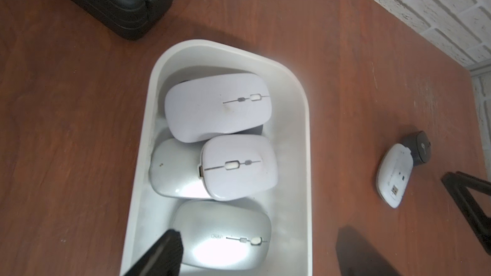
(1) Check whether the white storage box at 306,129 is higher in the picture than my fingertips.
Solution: Yes.
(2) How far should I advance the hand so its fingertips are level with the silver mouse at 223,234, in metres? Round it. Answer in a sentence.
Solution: Depth-wise, along the approach, the silver mouse at 223,234 lies in front of the fingers by 0.07 metres.
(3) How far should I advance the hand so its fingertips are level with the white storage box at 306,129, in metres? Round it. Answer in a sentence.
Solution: Depth-wise, along the approach, the white storage box at 306,129 lies in front of the fingers by 0.14 metres.
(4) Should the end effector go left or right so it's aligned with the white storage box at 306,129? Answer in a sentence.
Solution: To center on the white storage box at 306,129, the arm must translate right.
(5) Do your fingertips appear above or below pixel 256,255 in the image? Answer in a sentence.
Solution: In the image, the fingertips are above pixel 256,255.
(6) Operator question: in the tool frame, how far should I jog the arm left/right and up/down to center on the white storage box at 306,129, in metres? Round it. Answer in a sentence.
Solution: Aligning the claw with the white storage box at 306,129 in gripper coordinates takes 0.05 metres to the right and 0.03 metres down.
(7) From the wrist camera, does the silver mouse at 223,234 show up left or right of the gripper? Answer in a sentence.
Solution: To grasp the silver mouse at 223,234, the jaws have to slide left.
